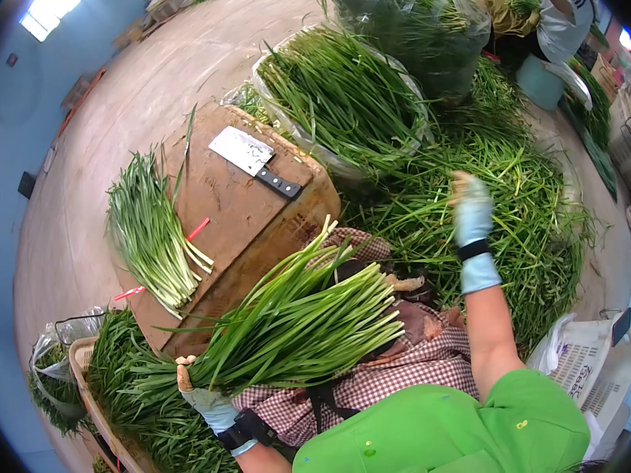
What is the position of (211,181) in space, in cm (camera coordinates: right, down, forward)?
(-22.2, -11.8, 47.5)

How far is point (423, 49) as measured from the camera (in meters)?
0.559

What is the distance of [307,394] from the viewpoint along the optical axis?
398 millimetres

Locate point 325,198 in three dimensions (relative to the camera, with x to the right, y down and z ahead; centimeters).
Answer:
(2.1, -8.0, 50.8)

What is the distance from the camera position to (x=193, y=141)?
0.524m

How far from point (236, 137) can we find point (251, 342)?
41.7cm

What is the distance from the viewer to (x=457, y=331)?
39.0cm

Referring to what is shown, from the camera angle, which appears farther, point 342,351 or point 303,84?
point 303,84

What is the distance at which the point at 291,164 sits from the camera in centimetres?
44.5

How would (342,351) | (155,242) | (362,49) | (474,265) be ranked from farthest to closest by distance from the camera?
1. (362,49)
2. (155,242)
3. (342,351)
4. (474,265)

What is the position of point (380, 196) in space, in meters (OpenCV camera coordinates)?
(0.179, -0.112, 0.650)

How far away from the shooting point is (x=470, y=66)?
0.586 meters

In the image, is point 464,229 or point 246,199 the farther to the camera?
point 246,199

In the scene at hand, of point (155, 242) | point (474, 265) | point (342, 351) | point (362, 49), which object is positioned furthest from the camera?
point (362, 49)

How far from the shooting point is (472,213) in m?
0.322

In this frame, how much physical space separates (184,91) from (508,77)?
1.913 m

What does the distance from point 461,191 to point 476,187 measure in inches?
1.10

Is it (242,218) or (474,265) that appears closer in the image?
(474,265)

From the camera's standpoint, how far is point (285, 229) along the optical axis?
46.7 centimetres

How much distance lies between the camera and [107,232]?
1.707 ft

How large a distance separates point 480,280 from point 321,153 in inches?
17.89

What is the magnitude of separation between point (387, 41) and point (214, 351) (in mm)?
937

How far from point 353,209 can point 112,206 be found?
2.352ft
